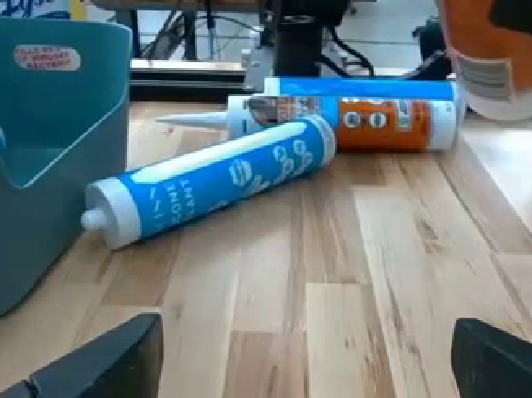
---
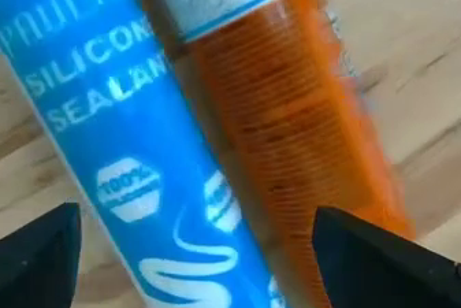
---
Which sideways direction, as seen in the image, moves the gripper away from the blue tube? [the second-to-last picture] right
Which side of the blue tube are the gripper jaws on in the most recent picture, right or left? right
